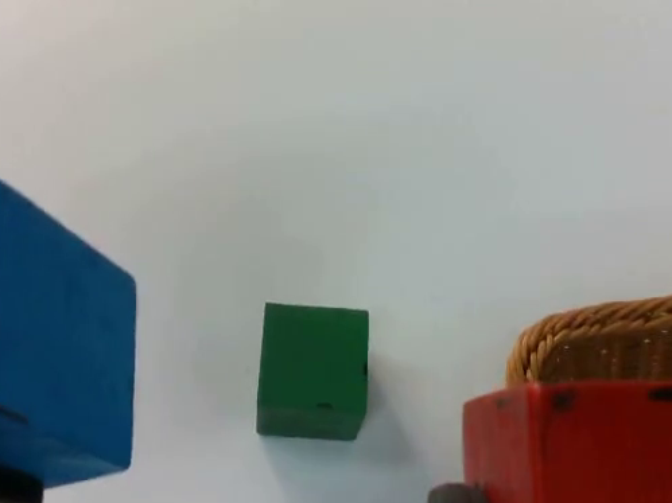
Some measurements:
the green cube located at column 313, row 371 width (real):
0.048 m
shallower of the red cube located at column 629, row 492 and the green cube located at column 313, row 371:
the red cube
